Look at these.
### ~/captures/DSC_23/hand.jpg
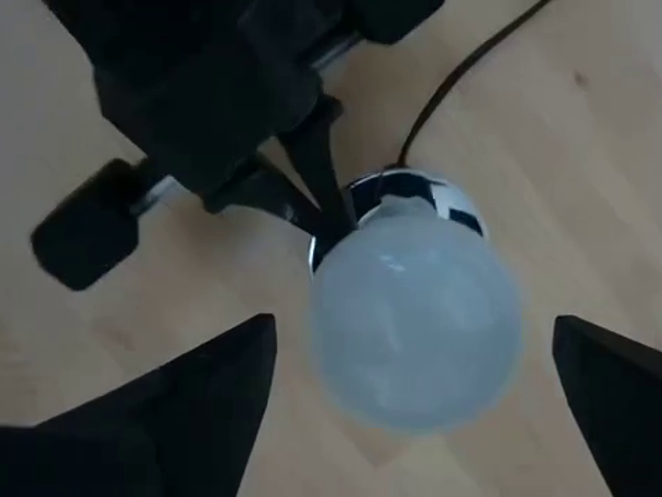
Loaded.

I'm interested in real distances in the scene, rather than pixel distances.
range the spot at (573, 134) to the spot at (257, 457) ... 0.265 m.
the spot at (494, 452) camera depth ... 0.258 m.
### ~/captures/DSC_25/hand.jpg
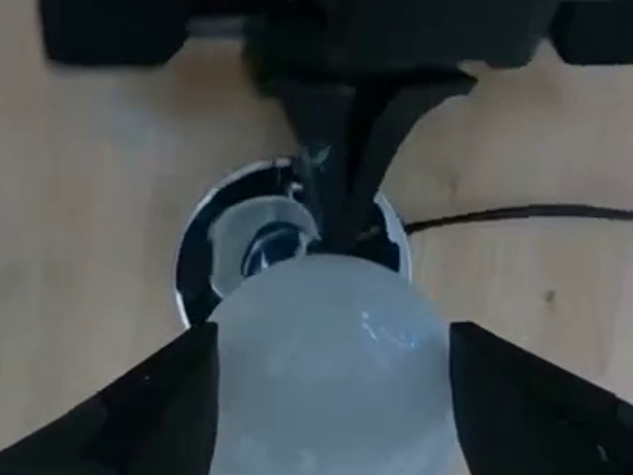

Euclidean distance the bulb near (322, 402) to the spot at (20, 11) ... 0.207 m.
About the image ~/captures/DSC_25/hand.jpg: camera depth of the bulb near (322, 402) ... 0.110 m.
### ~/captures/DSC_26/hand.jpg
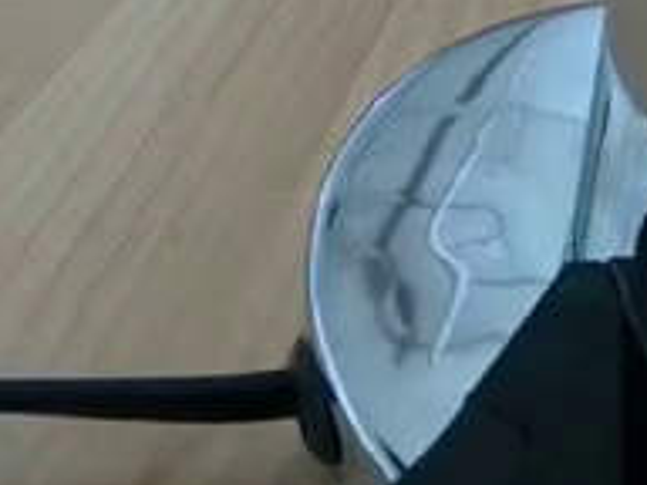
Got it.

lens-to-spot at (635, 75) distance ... 0.100 m.
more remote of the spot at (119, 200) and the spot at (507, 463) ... The spot at (119, 200).
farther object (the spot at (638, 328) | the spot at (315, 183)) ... The spot at (315, 183).
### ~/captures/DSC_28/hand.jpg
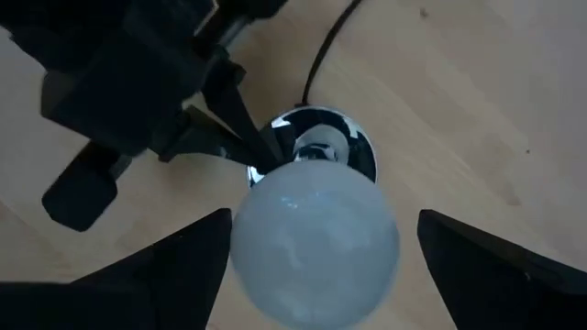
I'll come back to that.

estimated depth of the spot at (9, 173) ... 0.267 m.
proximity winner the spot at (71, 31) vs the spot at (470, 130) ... The spot at (71, 31).
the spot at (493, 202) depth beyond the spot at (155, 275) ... 0.173 m.
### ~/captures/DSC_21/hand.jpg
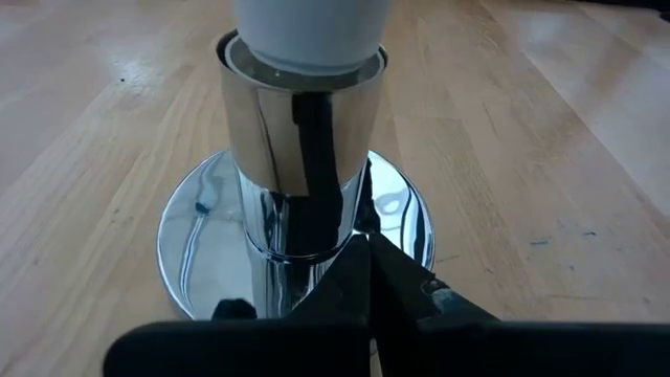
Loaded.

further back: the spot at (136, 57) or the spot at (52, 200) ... The spot at (136, 57).
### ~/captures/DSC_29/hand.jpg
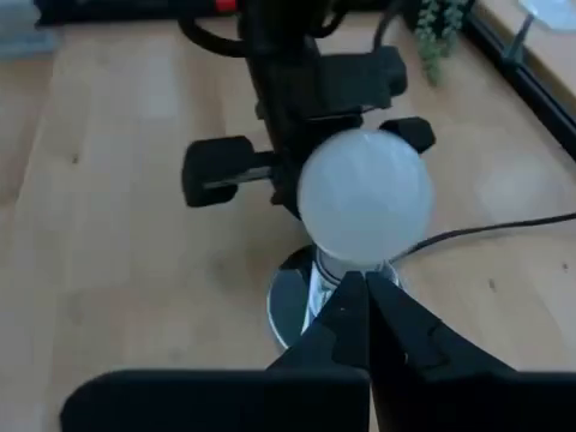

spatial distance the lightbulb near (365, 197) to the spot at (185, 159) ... 0.130 m.
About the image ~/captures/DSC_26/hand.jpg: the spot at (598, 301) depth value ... 0.093 m.
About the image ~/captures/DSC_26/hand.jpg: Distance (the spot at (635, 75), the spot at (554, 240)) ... 0.028 m.
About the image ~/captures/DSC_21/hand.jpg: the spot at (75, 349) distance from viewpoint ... 0.102 m.
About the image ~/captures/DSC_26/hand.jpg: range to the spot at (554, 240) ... 0.123 m.
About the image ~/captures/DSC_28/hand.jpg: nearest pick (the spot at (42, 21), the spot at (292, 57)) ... The spot at (42, 21).
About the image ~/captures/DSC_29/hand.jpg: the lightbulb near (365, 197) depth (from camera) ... 0.155 m.
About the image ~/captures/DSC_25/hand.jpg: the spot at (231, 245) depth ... 0.230 m.
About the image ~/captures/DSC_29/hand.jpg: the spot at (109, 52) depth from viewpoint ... 0.474 m.
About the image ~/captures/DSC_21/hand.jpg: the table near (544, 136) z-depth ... 0.202 m.
